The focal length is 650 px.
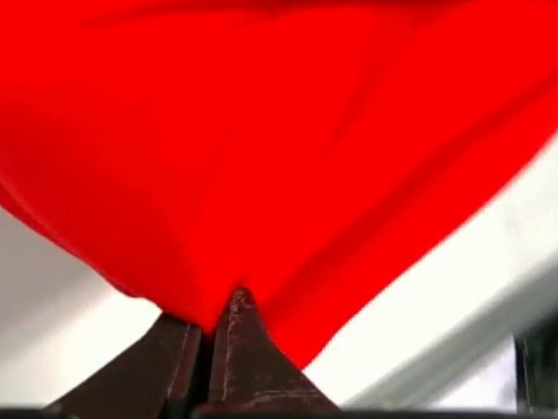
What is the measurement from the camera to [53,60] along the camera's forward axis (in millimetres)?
227

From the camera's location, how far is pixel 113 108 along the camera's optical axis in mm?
232

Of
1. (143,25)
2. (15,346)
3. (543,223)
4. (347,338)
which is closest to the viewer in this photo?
(143,25)

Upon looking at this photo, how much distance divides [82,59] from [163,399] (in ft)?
0.584

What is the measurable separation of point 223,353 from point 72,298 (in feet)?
0.742

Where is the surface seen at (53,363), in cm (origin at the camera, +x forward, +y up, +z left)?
(30.7, -7.4, 10.9)

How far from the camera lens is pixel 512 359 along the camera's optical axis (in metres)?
0.519

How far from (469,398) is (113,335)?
297 mm

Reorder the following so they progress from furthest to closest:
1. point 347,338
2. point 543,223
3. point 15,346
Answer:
point 543,223
point 347,338
point 15,346

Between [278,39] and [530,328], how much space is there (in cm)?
36.4

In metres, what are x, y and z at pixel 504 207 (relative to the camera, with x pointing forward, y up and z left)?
(0.483, 0.001, -0.163)

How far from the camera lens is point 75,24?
23.3 cm

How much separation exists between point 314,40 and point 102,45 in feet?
0.271

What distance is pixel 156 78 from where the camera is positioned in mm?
241

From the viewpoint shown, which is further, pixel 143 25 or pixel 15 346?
pixel 15 346

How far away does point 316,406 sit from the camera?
0.079 meters

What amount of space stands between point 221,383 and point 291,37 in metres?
0.196

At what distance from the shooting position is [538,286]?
525 millimetres

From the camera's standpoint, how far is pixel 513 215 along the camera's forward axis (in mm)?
491

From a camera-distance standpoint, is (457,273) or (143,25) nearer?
(143,25)

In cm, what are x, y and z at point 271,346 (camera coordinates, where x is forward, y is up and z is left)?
(10.4, -2.2, 0.1)

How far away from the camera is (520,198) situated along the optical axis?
49.2 centimetres
